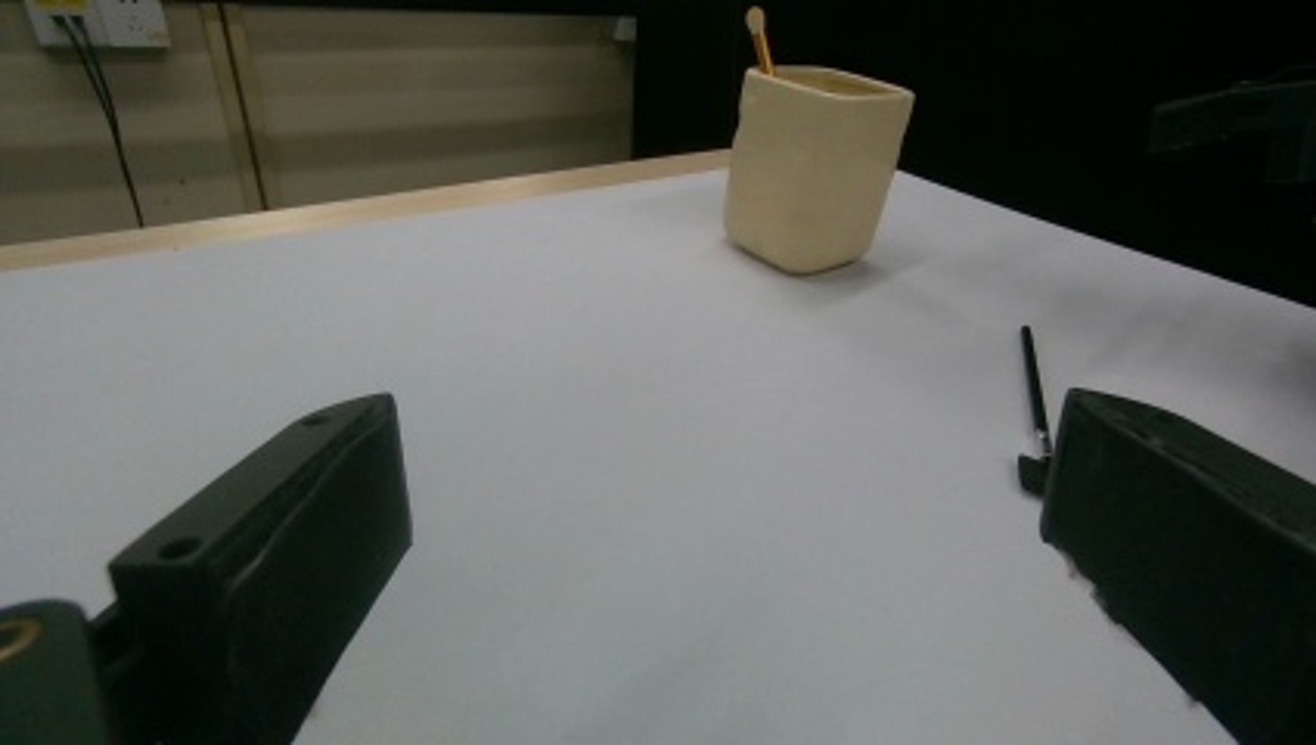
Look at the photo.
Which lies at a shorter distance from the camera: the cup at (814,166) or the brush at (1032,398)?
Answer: the brush
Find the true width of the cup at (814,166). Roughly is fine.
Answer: approximately 0.10m
